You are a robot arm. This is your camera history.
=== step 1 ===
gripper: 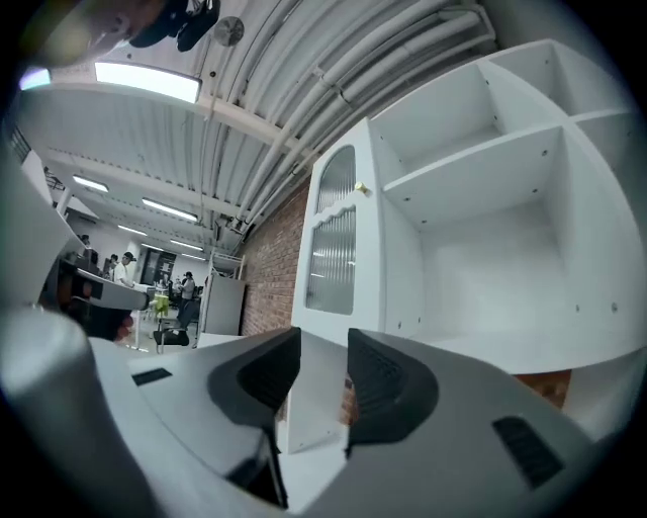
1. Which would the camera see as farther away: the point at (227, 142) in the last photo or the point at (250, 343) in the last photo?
The point at (227, 142) in the last photo, it's more distant.
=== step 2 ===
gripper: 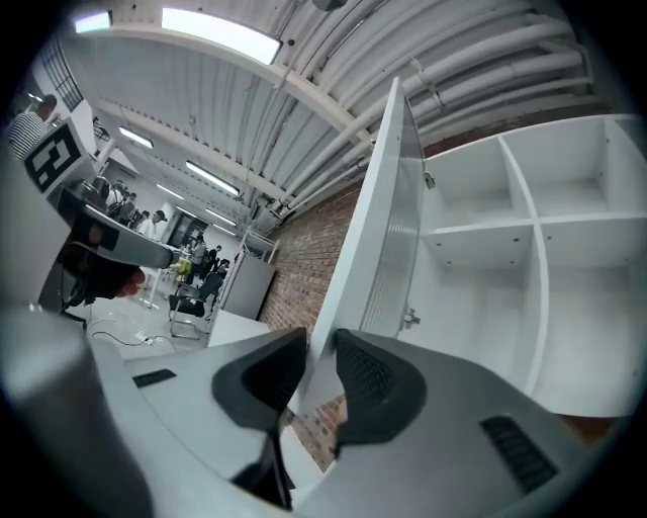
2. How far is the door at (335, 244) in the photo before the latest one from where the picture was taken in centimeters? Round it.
Close to 38 cm.
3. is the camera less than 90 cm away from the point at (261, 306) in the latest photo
no
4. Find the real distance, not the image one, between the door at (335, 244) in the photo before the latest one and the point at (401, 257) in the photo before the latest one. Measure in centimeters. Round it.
The distance is about 16 cm.
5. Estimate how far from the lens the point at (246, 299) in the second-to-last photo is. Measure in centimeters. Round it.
About 207 cm from the camera.
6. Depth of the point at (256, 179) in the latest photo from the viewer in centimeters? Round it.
Estimated at 249 cm.
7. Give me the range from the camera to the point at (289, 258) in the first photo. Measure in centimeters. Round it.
Somewhere near 128 cm.
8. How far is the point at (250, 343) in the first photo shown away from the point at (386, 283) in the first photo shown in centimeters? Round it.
Approximately 24 cm.
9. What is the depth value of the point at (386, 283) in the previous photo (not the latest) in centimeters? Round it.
It's about 25 cm away.
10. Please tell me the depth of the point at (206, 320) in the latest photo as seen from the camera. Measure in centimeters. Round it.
216 cm.
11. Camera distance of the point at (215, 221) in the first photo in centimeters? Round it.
Its depth is about 289 cm.
